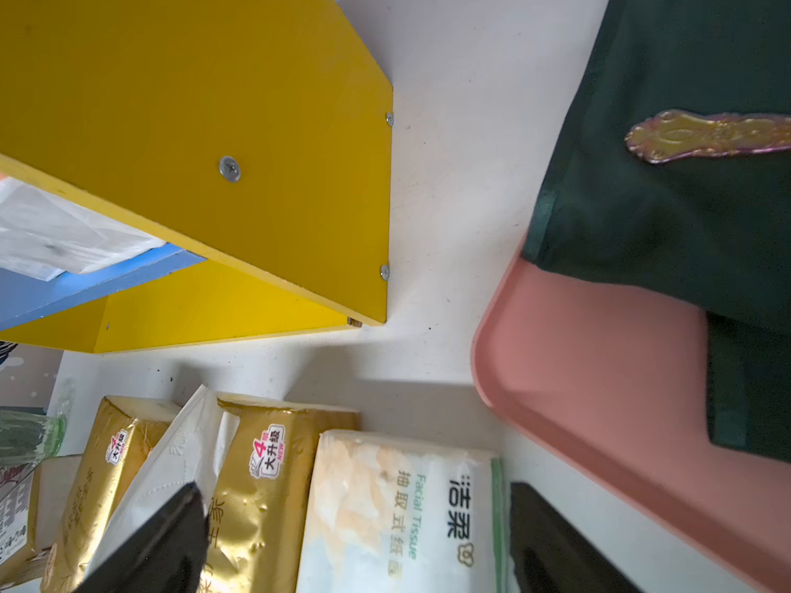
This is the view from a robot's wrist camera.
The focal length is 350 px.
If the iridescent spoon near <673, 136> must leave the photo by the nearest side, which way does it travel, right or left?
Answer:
right
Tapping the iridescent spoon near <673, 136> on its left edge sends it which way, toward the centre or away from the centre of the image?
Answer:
away from the centre
